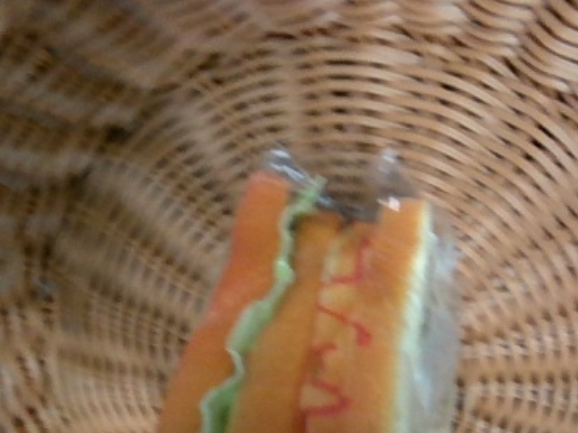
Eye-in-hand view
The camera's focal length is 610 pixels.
What is the true 3D distance from the sandwich at <293, 425> to the point at <19, 304>? Report lengths in centimeters.
~13.9 cm
Please compute the straight-line distance between the point at <575, 332> and the point at <80, 134>. Report lengths in centimeters.
~16.8 cm
Give the depth of the point at <292, 131> relative to the camera. Report lengths in centimeters.
~19.2 cm
How far apart, point to point, are the point at <10, 218> and the point at <257, 211>? Report lengths in centimeters.
~9.3 cm
Depth estimate for the sandwich at <293, 425>, please. Report lengths in centimeters.
~11.0 cm
